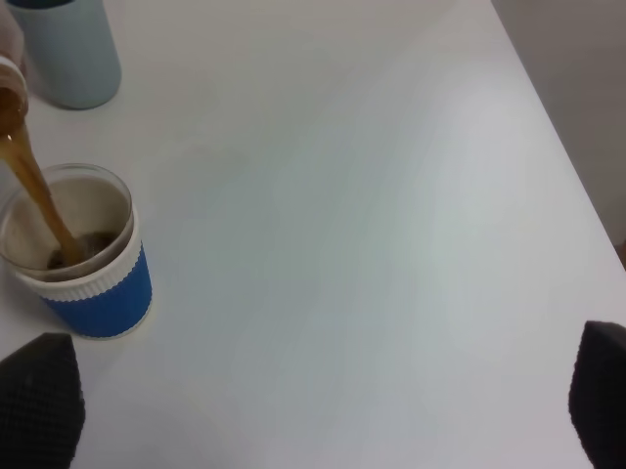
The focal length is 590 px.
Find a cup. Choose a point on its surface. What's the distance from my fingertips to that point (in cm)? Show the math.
Where the fingertips would meet: at (327, 383), depth ≈ 12.0 cm
Cup: at (70, 46), depth ≈ 45.1 cm
Forward = object depth − fingertip depth = 45.1 − 12.0 = 33.1 cm
Right of the fingertips ≈ -18.5 cm
Down from the fingertips ≈ -17.2 cm
Distance = √(forward² + right² + down²) = √(33.1² + (-18.5)² + (-17.2)²) = 41.6 cm
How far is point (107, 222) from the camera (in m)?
0.337
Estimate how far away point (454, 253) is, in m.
0.436
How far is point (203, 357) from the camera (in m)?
0.369
